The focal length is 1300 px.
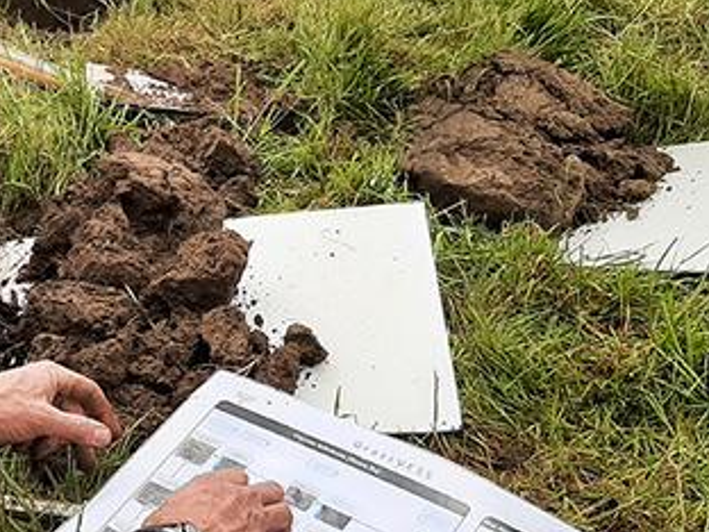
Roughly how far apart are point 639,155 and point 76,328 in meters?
1.17

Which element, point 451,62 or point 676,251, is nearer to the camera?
point 676,251

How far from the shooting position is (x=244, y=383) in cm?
199

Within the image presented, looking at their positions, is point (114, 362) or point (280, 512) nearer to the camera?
point (280, 512)

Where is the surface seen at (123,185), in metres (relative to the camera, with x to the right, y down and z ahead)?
(-0.41, -0.14, 2.30)

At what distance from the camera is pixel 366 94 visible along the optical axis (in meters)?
2.75

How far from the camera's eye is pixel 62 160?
8.14ft

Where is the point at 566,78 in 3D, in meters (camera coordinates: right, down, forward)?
(0.43, -0.38, 2.72)

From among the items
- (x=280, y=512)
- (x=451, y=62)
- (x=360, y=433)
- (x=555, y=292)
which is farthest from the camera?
(x=451, y=62)

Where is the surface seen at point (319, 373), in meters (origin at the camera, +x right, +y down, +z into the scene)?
(-0.06, 0.17, 2.11)

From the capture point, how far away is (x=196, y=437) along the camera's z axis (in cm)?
190

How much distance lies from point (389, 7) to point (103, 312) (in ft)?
4.06

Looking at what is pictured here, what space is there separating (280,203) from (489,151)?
408 mm

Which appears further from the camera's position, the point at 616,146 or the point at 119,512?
the point at 616,146

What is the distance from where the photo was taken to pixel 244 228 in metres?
2.38

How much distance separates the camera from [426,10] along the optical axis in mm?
3059

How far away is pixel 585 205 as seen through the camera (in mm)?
2482

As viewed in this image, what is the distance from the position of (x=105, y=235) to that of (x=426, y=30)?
1101mm

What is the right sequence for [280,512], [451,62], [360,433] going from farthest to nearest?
[451,62], [360,433], [280,512]

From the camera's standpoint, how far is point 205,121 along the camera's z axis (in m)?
2.68

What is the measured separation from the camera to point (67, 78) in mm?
2676

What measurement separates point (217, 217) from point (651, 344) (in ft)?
2.57

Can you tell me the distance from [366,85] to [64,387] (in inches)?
45.5
